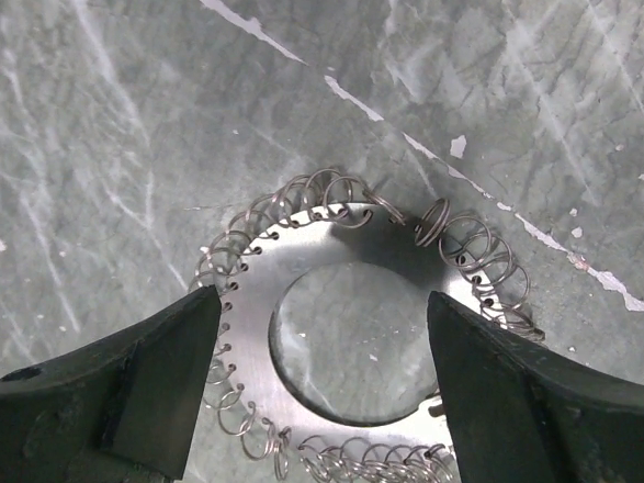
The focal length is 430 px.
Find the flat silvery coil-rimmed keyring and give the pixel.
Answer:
(305, 247)

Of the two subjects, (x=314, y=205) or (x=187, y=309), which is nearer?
(x=187, y=309)

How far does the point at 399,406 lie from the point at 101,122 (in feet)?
0.677

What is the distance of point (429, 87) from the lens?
6.94 inches

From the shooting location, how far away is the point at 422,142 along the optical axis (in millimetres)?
182

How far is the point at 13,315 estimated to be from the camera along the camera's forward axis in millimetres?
260

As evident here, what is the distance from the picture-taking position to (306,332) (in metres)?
0.215

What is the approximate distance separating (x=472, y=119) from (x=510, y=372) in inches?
4.85

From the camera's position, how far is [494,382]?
8.8 cm

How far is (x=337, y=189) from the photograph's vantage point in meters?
0.195

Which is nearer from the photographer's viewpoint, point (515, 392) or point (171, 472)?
point (515, 392)

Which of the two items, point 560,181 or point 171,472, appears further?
point 560,181

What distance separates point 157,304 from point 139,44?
13.1 centimetres

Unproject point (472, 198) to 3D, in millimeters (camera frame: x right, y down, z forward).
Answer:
(64, -18, 182)

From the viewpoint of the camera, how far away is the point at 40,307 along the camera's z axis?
0.831 ft

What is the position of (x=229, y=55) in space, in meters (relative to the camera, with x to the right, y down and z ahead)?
(-0.041, -0.083, 0.193)

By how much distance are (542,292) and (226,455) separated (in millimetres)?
191

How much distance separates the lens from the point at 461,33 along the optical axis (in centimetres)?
16.9
